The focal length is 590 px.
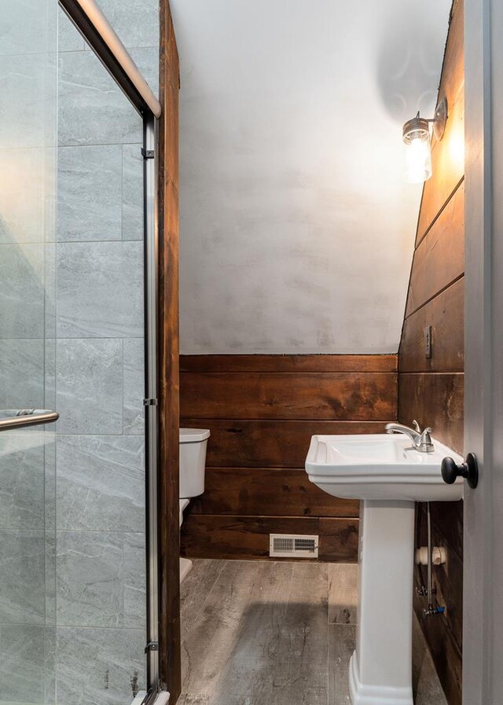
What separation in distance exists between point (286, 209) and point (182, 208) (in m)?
0.46

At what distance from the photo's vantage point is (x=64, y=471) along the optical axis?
1849 millimetres

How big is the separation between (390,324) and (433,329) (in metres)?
0.80

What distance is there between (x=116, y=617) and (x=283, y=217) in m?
1.69

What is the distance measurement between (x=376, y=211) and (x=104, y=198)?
1.19 m

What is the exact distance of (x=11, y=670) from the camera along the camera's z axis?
94cm

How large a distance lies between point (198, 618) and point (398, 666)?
919 mm

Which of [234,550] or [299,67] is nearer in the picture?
[299,67]

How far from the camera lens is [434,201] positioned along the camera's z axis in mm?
2174

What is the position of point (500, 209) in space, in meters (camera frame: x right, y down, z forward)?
(0.38, -0.22, 0.90)

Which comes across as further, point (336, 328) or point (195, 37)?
point (336, 328)

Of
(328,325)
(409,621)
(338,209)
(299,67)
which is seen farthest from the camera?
(328,325)

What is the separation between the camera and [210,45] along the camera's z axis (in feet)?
6.86

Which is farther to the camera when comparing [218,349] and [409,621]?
[218,349]

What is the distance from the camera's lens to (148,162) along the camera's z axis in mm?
1815

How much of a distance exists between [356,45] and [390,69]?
6.0 inches

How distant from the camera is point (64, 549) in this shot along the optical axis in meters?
1.84

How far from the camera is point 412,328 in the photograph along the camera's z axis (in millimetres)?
2662

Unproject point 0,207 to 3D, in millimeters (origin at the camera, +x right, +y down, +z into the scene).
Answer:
(-393, -227, 923)

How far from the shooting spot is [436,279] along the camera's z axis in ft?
6.91

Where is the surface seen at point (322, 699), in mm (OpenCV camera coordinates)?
(223, 1087, 1850)

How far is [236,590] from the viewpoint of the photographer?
273 cm

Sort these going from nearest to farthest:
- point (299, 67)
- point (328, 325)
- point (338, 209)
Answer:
point (299, 67)
point (338, 209)
point (328, 325)
